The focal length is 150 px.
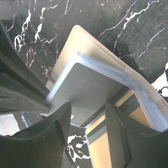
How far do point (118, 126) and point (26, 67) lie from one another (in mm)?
103

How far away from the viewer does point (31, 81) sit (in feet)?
0.48

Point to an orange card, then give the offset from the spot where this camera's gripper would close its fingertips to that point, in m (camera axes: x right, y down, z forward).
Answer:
[137,110], offset (0.045, 0.002, -0.029)

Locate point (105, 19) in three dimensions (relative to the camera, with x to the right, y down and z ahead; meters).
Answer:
(0.021, -0.064, 0.149)

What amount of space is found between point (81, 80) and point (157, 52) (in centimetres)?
6.6

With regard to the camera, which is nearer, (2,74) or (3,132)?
(2,74)

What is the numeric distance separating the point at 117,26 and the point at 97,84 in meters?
0.06

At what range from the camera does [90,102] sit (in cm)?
14.7

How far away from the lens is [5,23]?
30.6 centimetres

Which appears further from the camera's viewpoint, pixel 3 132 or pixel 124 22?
pixel 3 132

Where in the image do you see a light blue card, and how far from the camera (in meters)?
[88,87], 0.133 meters

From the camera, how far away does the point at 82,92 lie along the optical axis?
0.14 m

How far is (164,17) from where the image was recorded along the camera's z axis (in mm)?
112

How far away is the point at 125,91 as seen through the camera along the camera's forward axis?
0.13 m

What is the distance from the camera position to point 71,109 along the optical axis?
0.516 feet

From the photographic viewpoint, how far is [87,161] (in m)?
0.22

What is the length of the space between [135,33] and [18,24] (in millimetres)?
222

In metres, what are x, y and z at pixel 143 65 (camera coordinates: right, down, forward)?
(0.053, -0.016, 0.132)

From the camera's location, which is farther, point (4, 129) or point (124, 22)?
point (4, 129)

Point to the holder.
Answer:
(88, 42)
